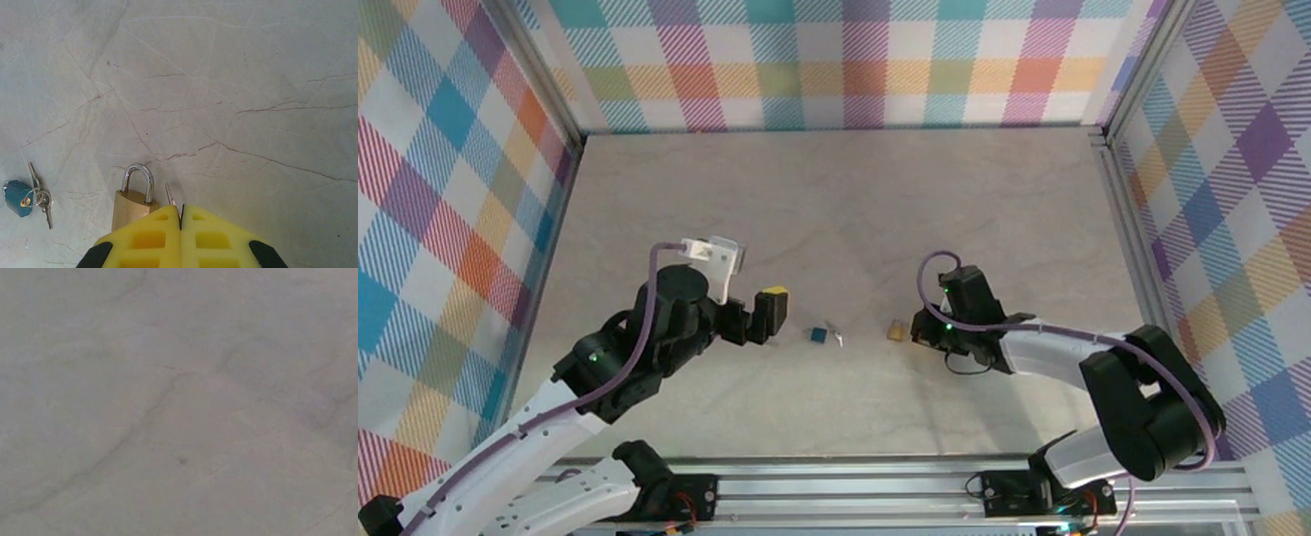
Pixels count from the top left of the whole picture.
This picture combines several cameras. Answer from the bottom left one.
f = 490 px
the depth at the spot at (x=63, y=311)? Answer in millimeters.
494 millimeters.
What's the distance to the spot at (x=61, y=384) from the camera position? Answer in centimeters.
43.8 centimeters.
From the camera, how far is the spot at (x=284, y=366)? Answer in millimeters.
455 millimeters.
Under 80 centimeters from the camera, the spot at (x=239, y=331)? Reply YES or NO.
YES.
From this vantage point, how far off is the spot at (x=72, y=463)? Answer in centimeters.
39.0 centimeters.
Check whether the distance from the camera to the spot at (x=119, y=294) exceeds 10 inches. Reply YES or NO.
YES.
